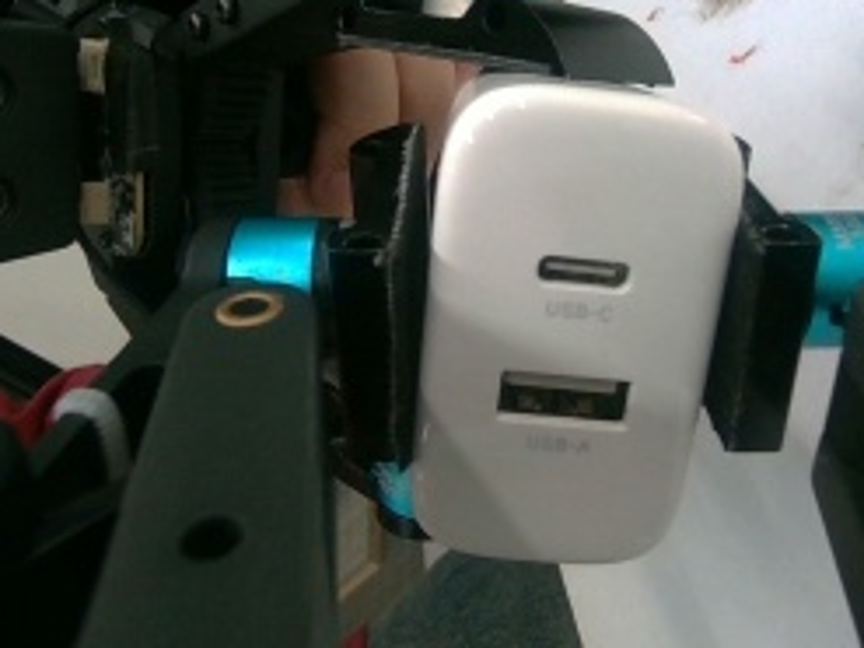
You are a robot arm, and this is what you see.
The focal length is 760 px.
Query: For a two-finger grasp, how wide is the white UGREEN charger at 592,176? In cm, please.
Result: Roughly 3.4 cm.
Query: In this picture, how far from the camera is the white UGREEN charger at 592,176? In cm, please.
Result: Roughly 8.6 cm.
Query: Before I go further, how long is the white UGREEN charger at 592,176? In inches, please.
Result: Roughly 2.3 in.
